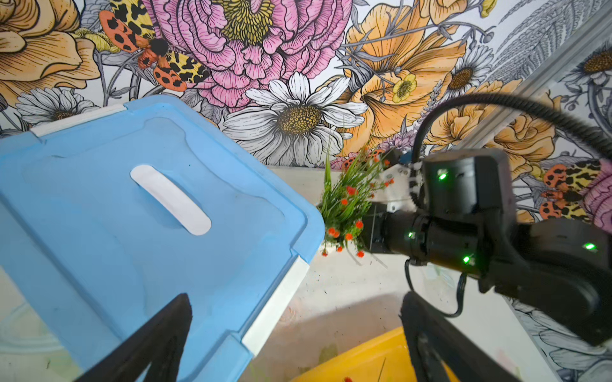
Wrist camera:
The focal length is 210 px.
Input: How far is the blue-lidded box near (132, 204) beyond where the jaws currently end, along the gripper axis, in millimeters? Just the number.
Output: 132
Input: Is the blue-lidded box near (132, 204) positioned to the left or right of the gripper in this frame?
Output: left
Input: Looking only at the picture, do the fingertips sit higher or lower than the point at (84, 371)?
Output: higher
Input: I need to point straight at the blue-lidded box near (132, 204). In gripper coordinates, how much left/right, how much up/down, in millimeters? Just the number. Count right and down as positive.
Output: [-176, 33]
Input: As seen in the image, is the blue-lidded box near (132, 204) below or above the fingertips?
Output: above
